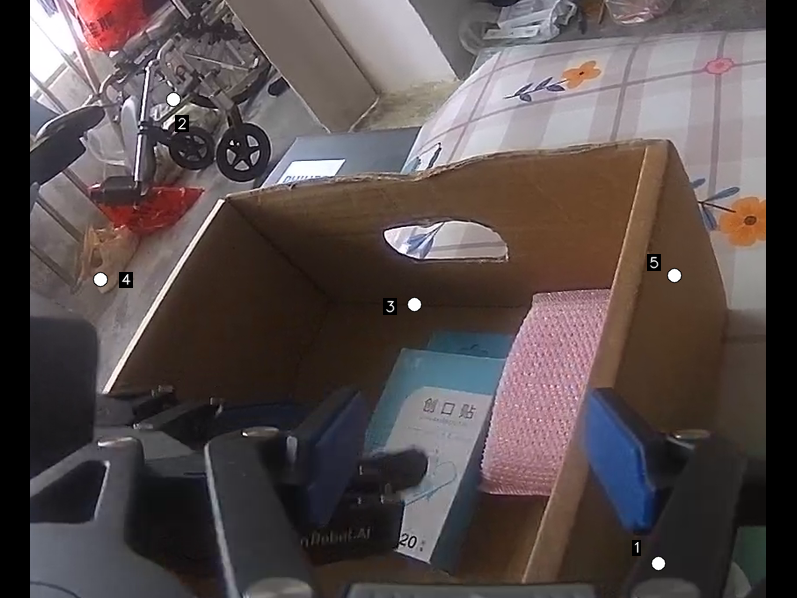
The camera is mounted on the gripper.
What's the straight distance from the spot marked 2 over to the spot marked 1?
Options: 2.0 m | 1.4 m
2.0 m
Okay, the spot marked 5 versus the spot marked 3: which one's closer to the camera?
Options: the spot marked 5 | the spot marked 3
the spot marked 5
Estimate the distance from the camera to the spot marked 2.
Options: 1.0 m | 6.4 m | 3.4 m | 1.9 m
1.9 m
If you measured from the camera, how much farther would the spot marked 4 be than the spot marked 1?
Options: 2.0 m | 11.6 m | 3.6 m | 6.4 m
2.0 m
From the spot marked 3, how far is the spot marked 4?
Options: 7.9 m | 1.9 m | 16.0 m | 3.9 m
1.9 m
